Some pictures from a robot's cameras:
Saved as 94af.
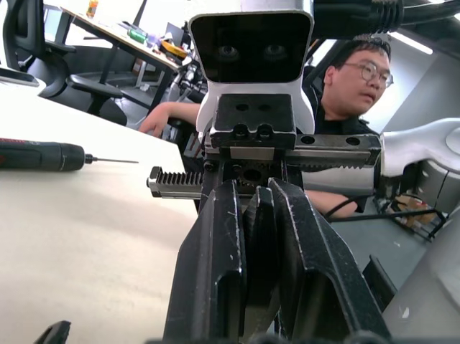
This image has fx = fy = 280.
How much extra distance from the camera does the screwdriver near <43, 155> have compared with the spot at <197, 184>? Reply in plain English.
Roughly 21.5 cm farther from the camera.
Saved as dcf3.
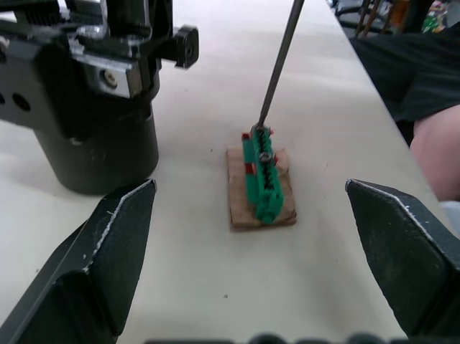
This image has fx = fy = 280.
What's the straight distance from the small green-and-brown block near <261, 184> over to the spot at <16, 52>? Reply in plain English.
Close to 8.6 cm.
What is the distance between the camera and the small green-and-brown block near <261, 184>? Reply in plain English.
Depth: 11.2 cm.
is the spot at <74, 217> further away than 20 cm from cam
nope
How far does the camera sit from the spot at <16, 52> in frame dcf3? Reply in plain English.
Its depth is about 7.3 cm.
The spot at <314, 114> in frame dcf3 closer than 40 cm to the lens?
yep
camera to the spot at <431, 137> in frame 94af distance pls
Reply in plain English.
That's 24.8 cm.
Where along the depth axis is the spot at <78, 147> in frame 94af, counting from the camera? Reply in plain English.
40.0 cm, roughly.
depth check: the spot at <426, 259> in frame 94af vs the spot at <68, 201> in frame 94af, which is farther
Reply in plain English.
It's the spot at <68, 201> in frame 94af.
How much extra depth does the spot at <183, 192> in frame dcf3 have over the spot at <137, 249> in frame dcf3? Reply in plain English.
Looks like 3.5 cm.
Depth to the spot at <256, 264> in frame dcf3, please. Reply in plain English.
Depth: 10.3 cm.
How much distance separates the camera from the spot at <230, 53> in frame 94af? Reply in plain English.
Depth: 11.3 cm.
